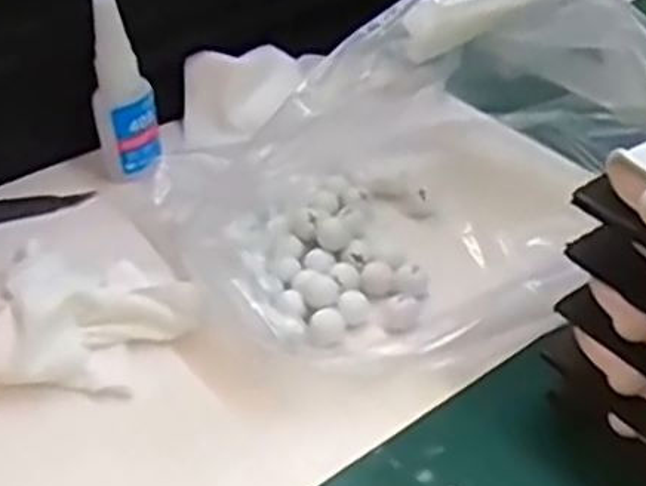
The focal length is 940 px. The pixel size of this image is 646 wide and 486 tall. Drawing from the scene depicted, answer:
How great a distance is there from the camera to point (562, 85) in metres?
0.569

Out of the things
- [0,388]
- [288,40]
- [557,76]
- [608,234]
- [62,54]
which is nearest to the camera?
[608,234]

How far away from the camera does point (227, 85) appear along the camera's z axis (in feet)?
1.923

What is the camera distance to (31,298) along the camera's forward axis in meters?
0.420

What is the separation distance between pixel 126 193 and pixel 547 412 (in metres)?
0.263

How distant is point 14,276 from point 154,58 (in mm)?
175

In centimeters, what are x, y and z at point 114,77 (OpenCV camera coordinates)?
(-11.3, -9.0, 52.0)

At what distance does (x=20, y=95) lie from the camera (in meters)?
0.521

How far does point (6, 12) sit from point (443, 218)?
24.7 centimetres

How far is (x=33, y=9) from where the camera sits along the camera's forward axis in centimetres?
48.0

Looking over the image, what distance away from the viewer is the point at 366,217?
504 millimetres

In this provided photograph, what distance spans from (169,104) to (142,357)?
0.202 metres

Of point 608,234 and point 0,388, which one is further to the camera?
point 0,388

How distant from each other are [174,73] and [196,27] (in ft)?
0.100

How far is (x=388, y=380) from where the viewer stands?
15.67 inches

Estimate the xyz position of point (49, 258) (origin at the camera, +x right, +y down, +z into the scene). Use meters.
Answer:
(-0.125, 0.007, 0.438)

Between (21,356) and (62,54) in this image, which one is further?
(62,54)

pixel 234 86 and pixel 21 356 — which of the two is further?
pixel 234 86

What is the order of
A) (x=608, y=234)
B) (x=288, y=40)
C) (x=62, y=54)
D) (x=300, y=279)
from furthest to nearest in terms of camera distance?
(x=288, y=40) > (x=62, y=54) > (x=300, y=279) > (x=608, y=234)

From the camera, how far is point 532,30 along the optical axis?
45.8cm

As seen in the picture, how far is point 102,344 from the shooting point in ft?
1.407

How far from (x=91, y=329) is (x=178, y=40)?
209mm

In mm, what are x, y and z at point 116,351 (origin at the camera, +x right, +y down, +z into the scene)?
(-94, 49, 430)
